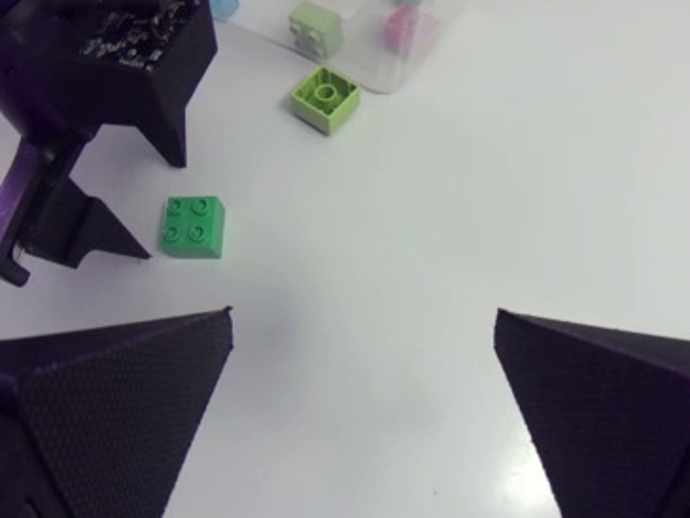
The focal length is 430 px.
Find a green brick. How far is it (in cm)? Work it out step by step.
Position in the image: (191, 227)
Opposite edges: (190, 197), (190, 258)
Size in the image = 258 - 197 = 61 px
True size ≈ 3.4 cm
Distance from the camera = focal length · true size / size in the image = 430 · 3.4 / 61 = 24.0 cm
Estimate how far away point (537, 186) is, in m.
0.264
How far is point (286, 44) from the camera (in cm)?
29.7
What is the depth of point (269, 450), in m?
0.197
